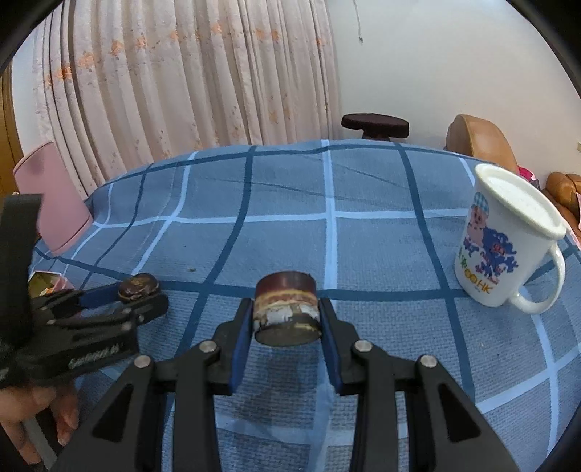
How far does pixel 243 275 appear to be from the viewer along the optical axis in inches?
7.63

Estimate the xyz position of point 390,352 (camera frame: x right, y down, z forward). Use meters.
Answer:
(0.071, 0.069, 0.124)

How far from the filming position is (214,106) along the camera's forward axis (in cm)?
109.6

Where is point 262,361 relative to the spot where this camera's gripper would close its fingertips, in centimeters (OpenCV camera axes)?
(-1.5, 3.8, 0.5)

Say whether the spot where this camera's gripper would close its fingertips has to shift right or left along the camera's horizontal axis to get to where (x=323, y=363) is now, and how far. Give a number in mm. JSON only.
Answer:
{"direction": "right", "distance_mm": 24}

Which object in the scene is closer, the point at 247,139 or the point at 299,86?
the point at 247,139

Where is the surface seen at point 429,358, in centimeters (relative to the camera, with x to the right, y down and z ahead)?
(5.4, 4.0, 6.1)

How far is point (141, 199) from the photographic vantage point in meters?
0.320

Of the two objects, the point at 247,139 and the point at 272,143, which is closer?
the point at 247,139

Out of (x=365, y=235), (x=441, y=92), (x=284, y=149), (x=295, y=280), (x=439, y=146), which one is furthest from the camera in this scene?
(x=439, y=146)

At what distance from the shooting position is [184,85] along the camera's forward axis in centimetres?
85.8

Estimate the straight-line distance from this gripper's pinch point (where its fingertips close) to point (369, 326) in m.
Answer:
0.062

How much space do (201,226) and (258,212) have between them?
0.073 metres

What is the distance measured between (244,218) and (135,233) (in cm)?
17.5

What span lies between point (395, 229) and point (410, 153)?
0.399ft

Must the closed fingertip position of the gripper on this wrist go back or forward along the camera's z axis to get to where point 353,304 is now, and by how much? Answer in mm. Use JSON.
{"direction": "forward", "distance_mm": 27}

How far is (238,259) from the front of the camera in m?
0.211

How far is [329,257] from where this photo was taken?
7.68 inches

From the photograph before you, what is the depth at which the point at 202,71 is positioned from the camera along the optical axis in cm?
89.2

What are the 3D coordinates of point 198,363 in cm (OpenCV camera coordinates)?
(-2.9, 3.9, 6.5)

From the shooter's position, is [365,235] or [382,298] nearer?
[382,298]

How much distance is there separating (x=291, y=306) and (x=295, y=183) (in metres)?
0.201

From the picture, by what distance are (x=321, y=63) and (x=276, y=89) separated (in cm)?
72.7

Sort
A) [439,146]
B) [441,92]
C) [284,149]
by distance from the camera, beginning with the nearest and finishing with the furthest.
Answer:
[284,149] → [441,92] → [439,146]

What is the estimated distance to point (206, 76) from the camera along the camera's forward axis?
0.938 metres

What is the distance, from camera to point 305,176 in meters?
0.265

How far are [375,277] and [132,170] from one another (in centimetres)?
46.3
